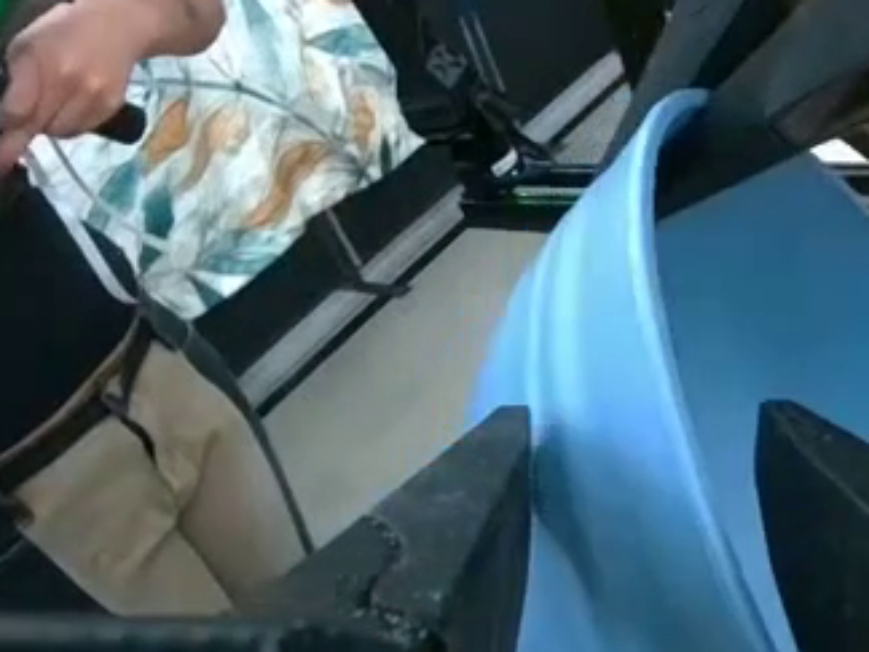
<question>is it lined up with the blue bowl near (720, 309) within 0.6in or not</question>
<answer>No.</answer>
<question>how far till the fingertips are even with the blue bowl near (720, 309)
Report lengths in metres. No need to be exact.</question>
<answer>Approx. 0.07m.</answer>
